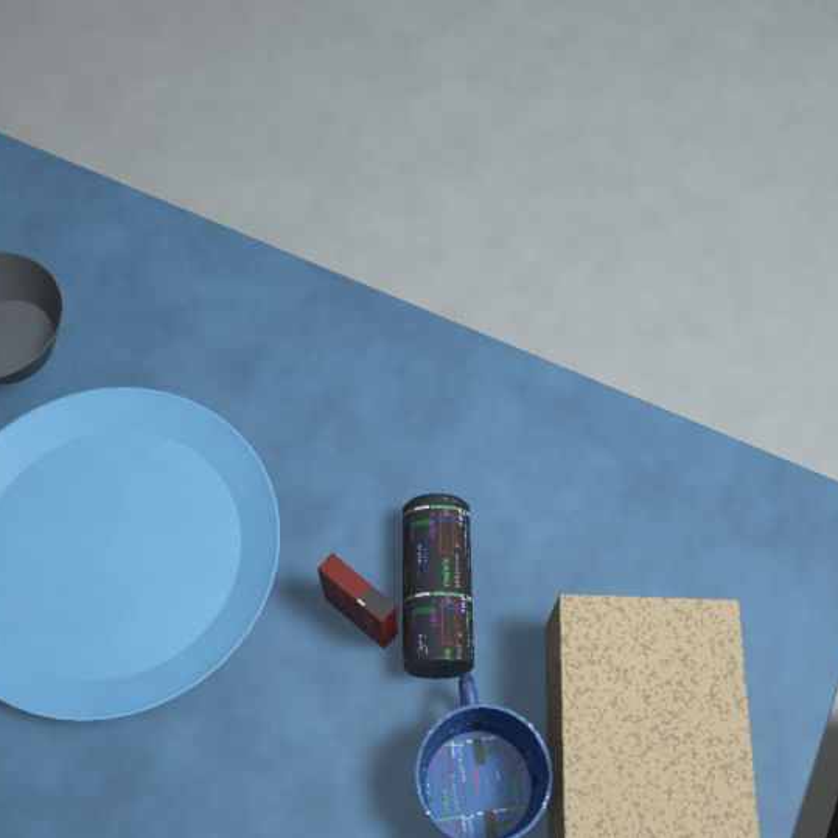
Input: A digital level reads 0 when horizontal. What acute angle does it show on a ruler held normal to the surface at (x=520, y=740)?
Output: 6°
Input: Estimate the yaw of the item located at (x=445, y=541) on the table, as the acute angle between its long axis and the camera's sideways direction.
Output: 89°
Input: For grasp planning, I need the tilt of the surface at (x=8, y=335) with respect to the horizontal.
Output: 0°
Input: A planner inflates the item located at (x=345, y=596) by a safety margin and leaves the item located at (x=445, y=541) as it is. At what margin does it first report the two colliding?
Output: 0.4 cm
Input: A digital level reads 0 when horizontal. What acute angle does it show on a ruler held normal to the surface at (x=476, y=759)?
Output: 90°
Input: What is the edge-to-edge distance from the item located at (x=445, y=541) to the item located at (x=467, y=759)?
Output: 0.5 cm
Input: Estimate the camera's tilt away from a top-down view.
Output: 25°
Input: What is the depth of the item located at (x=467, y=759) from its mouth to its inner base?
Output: 6.8 cm
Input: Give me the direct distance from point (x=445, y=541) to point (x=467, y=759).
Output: 16.1 cm
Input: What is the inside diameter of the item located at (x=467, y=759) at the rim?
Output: 8.8 cm
